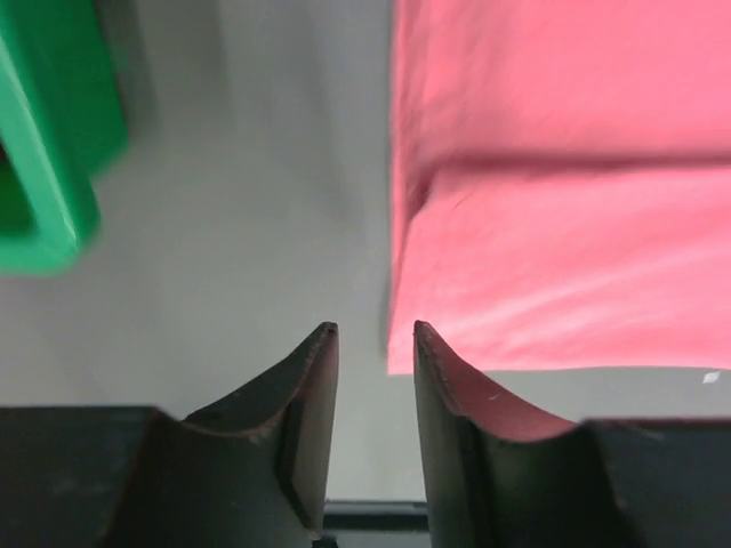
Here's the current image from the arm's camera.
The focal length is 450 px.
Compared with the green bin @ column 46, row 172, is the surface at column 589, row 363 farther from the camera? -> yes
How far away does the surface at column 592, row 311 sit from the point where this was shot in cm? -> 20.3 cm
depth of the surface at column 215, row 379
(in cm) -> 24.2 cm
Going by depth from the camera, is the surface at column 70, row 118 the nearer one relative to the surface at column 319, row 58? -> yes
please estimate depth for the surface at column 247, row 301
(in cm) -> 21.0 cm
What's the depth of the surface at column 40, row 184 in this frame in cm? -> 11.1 cm
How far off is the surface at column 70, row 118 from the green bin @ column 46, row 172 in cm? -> 2.6 cm
